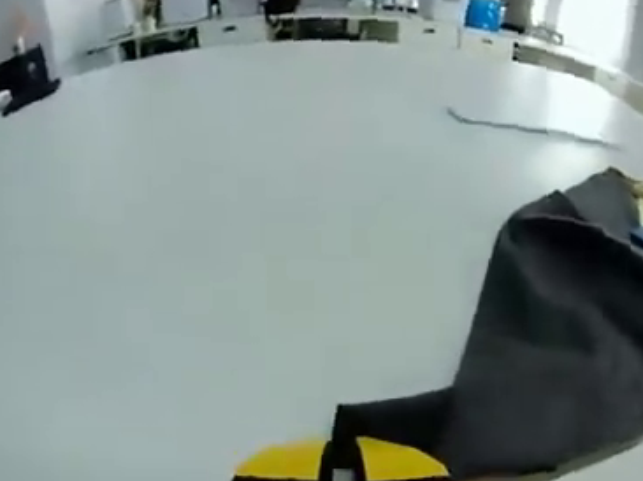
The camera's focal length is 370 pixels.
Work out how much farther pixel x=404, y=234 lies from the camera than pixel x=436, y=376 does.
My estimate is 74 mm.

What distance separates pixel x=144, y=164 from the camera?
294 mm.

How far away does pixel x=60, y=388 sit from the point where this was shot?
About 127 mm.

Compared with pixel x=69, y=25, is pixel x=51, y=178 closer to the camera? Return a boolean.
True

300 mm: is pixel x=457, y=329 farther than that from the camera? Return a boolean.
False

